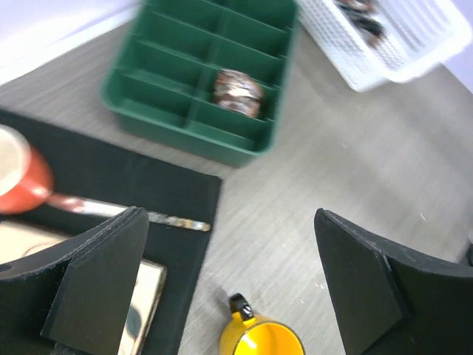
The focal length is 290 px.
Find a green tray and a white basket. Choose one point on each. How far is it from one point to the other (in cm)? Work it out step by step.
Green tray: pixel (158, 88), depth ≈ 39.8 cm
White basket: pixel (427, 31), depth ≈ 59.5 cm
Offset in the image plane ≈ 53.5 cm
Depth offset = 59.5 − 39.8 = 19.7 cm
Distance = √(offset in the image plane² + depth offset²) = √(53.5² + 19.7²) = 57.0 cm
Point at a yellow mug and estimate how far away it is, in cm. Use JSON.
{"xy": [250, 325], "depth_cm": 32.3}
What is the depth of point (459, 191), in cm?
56.4
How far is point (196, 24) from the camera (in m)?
0.498
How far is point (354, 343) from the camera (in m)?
0.102
